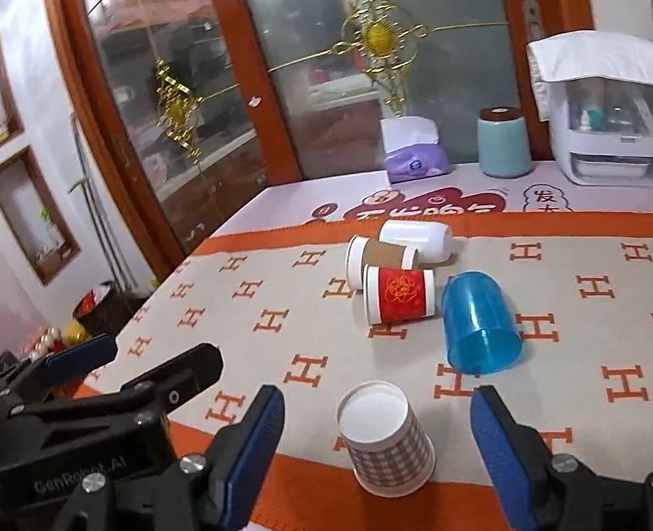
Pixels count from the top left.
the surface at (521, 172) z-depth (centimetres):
65.1
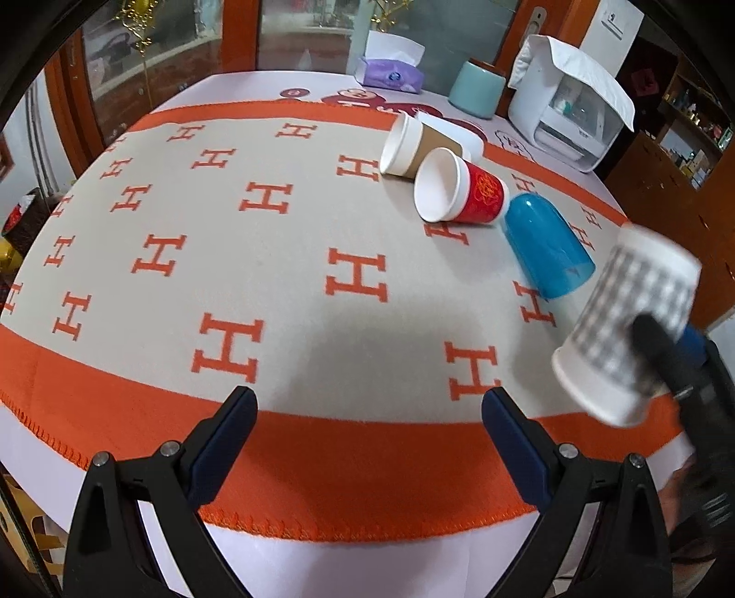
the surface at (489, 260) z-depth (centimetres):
25.3
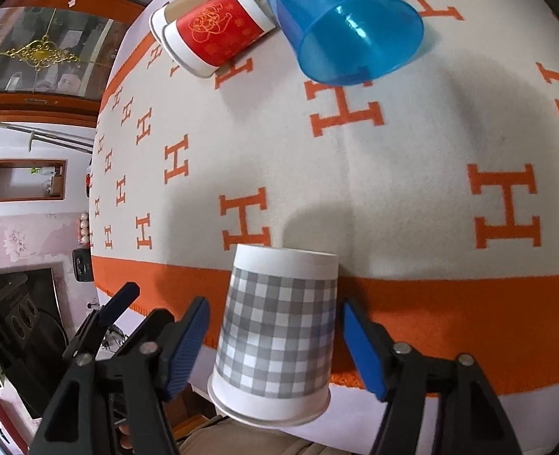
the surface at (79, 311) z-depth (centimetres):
119.1
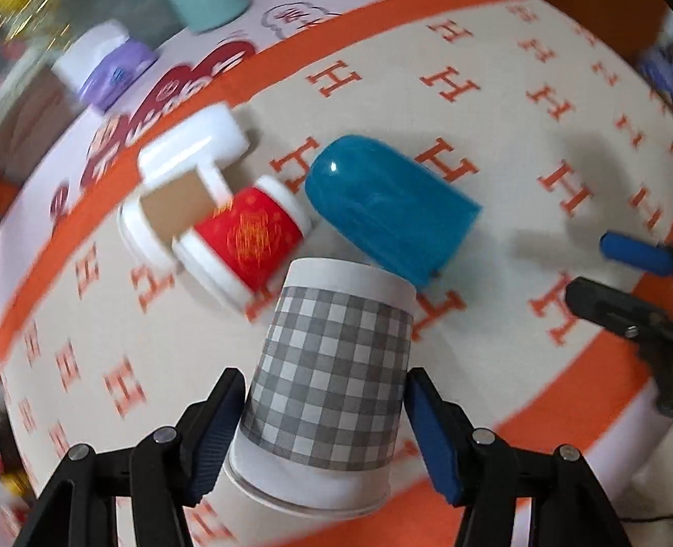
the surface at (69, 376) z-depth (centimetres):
25.2
